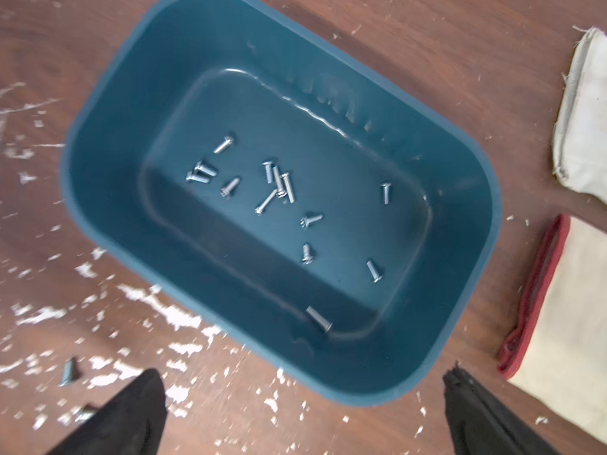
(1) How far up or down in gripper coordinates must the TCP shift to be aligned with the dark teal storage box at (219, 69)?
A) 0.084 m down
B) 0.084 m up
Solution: B
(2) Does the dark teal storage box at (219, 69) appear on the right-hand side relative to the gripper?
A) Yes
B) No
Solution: B
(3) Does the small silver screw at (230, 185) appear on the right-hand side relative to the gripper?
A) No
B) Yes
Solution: A
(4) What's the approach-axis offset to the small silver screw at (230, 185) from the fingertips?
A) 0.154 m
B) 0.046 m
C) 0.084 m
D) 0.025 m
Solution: A
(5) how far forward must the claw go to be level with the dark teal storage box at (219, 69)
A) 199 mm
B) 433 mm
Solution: A
